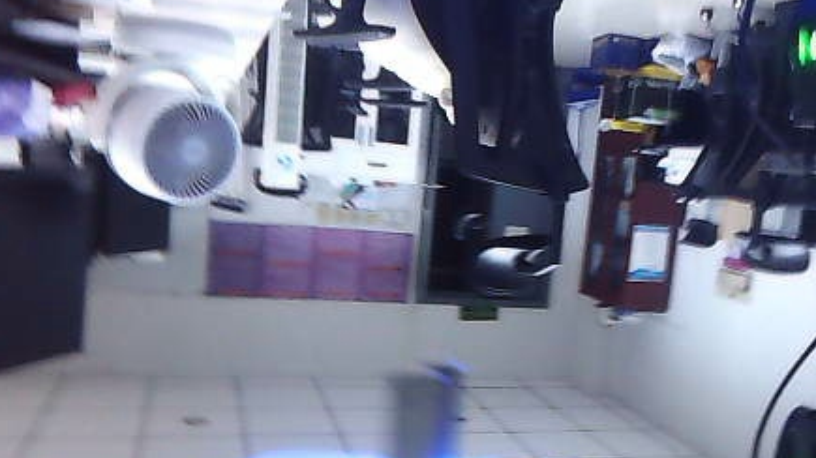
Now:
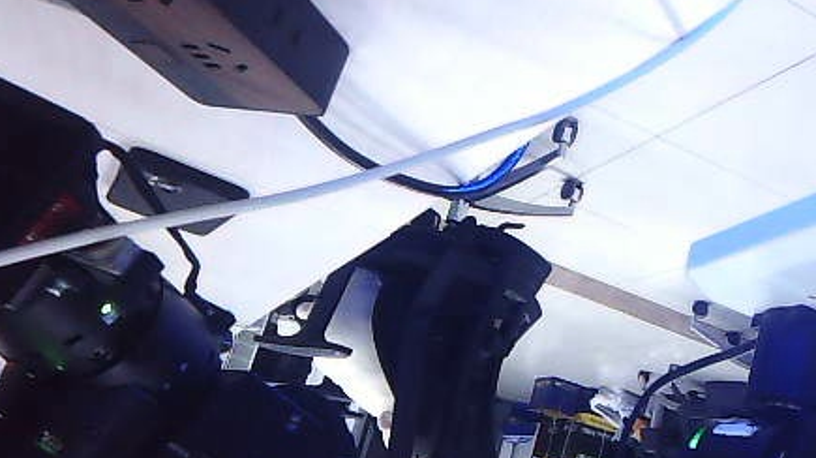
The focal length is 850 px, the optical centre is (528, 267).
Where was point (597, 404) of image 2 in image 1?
[660, 54]
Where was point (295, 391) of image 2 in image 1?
moved
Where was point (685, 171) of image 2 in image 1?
out of view
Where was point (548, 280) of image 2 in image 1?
out of view
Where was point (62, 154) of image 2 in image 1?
moved
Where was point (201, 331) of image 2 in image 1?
moved
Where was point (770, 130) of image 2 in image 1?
out of view
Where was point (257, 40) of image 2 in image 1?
out of view
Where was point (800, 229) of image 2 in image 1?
out of view
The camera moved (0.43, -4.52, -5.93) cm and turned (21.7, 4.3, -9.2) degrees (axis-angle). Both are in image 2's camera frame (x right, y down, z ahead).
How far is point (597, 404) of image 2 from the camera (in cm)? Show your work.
Same point in image 1: (660, 54)
Lens distortion: small
Without the rotation = (660, 54) rotated by (-21.7, -4.3, 9.2) degrees = (599, 398)
Parallax in y = 398 - 404 = -6 px, too small to triangulate
Estimated depth ≈ 562.3 cm
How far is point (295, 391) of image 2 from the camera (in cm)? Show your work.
Same point in image 1: it moved, so can't triangulate
Estimated depth ≈ 36.1 cm
